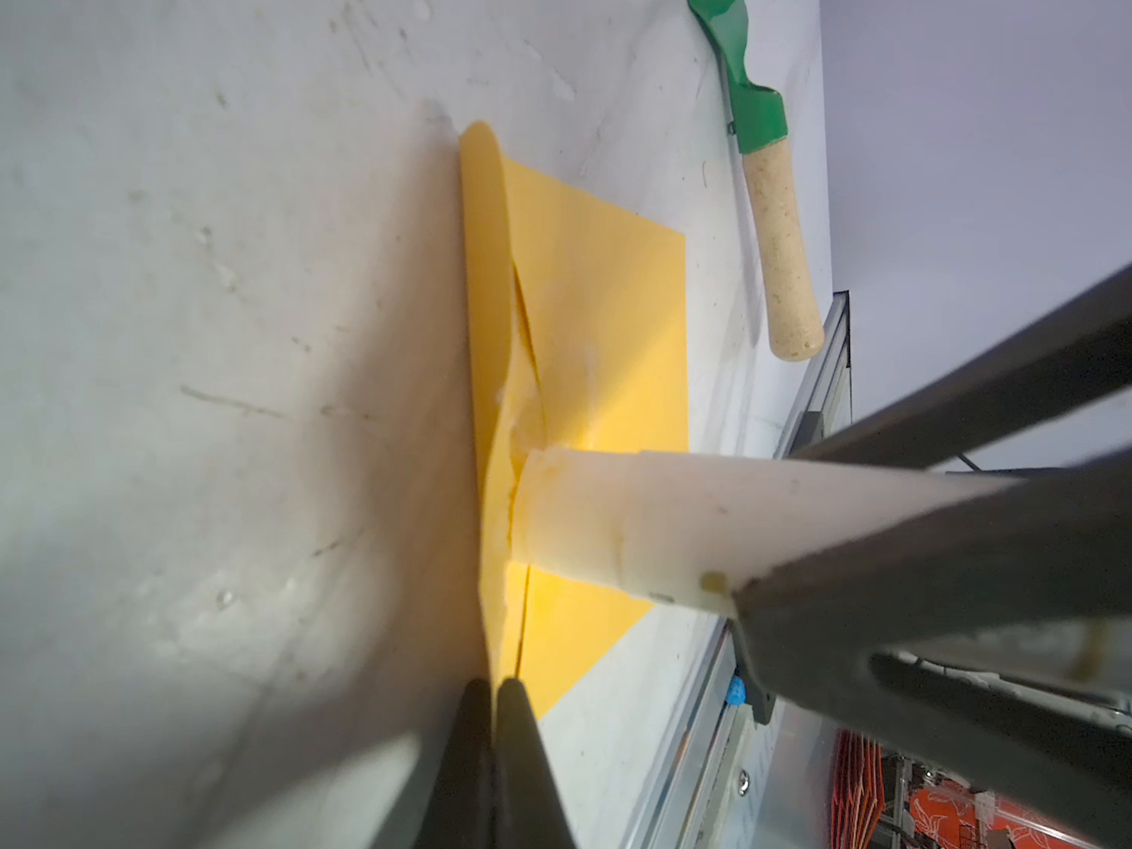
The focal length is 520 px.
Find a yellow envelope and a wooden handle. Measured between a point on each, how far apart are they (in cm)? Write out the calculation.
Yellow envelope: at (579, 315), depth ≈ 12.0 cm
Wooden handle: at (797, 334), depth ≈ 23.0 cm
Offset across the image ≈ 11.6 cm
Depth offset = 23.0 - 12.0 = 11.0 cm
Distance = √(offset across the image² + depth offset²) = √(11.6² + 11.0²) = 16.0 cm
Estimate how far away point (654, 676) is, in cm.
16.6
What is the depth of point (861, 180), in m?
0.44
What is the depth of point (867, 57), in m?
0.41
